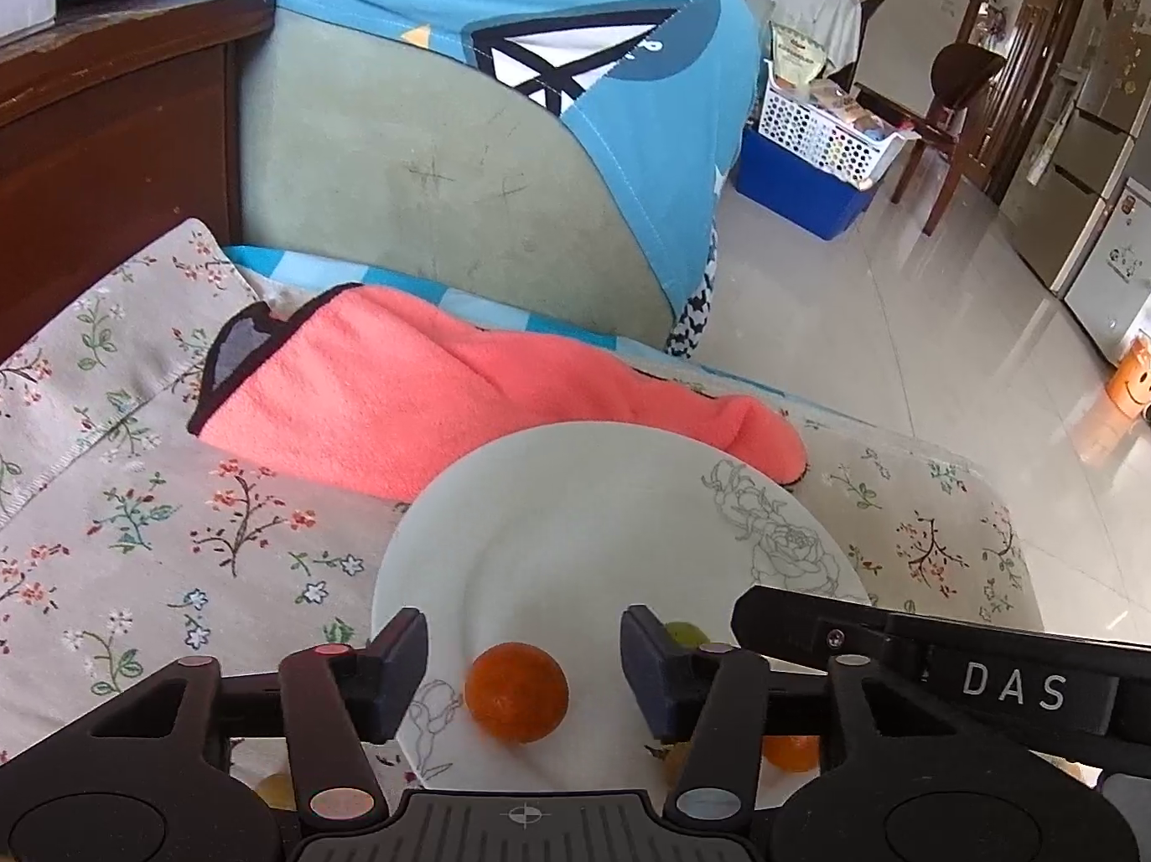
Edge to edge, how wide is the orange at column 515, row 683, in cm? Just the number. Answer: 3.2
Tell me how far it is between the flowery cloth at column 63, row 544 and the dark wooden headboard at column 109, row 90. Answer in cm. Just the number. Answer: 22.5
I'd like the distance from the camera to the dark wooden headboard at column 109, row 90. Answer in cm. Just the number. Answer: 22.0
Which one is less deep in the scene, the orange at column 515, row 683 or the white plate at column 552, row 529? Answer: orange
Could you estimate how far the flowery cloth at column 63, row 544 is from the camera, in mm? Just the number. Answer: 206
